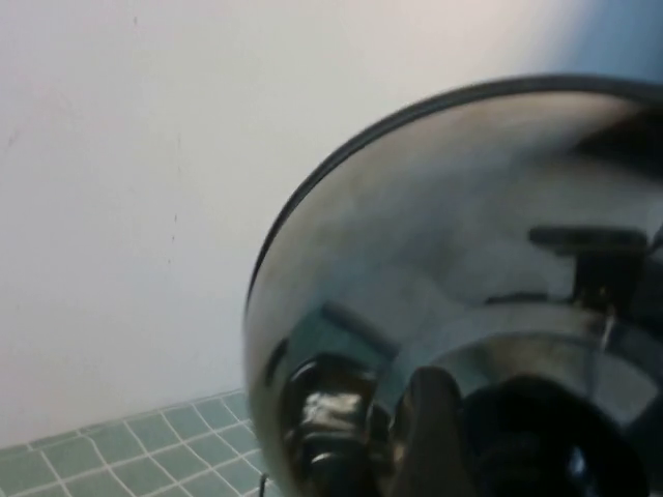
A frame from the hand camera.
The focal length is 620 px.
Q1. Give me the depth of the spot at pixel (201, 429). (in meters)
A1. about 0.637m

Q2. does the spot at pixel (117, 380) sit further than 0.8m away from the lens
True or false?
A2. false

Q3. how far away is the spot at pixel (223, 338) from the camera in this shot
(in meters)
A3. about 0.623m

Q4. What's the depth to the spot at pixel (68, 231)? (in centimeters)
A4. about 43.4cm

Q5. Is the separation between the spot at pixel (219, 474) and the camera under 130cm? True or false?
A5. true

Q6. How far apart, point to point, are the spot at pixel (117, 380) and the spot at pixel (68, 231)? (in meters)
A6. about 0.171m

